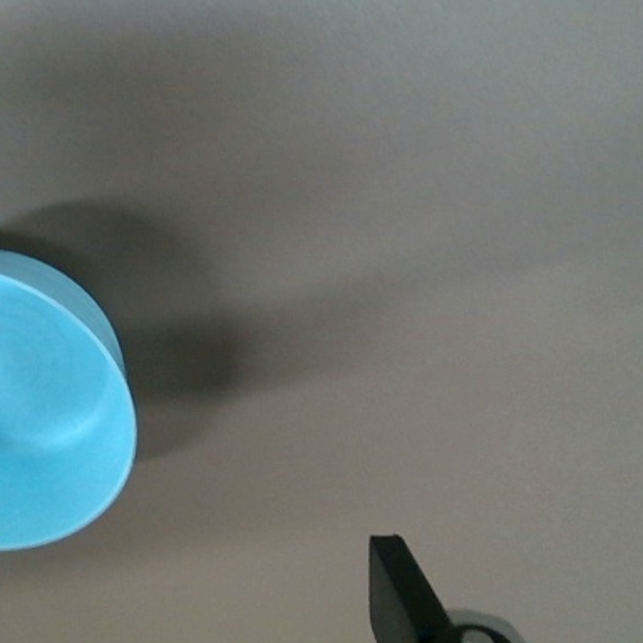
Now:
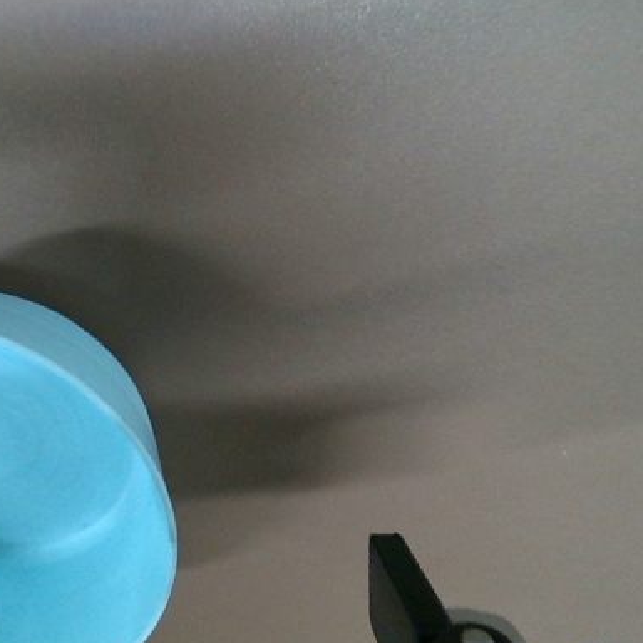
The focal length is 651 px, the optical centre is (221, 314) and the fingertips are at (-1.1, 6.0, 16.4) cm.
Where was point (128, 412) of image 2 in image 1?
[105, 340]
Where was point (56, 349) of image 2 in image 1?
[53, 289]
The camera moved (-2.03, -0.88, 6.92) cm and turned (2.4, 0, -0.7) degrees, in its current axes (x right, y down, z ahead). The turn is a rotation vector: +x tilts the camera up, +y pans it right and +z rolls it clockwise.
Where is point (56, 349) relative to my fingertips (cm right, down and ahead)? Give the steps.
In image 1: (53, 289)
Lens distortion: small
Without the rotation = (53, 289) rotated by (-2.4, 0, 0.7) degrees = (53, 314)
Disparity in y = 314 - 349 = -35 px
Pixels from centre = 314 - 314 = 0 px
Depth = (focal length × move down - pixels from centre × move ahead) / disparity = (651 × (-0.88) - 0 × 6.92) / (-35) = (-572.88 - 0) / (-35) = -572.88 / (-35) = 16.4 cm
Right of the camera = (x - centre x) × depth / focal length = (56 - 221) × 16.4 / 651 = -4.2 cm
Down from the camera = (y - centre y) × depth / focal length = (349 - 314) × 16.4 / 651 = 0.9 cm
From the fingertips = (right, down, depth) - fingertips = (-4.2, 0.9, 16.4) - (-1.1, 6.0, 16.4) = (-3.1, -5.1, 0.0) cm
If I closed now, would that point be between the fingertips? no
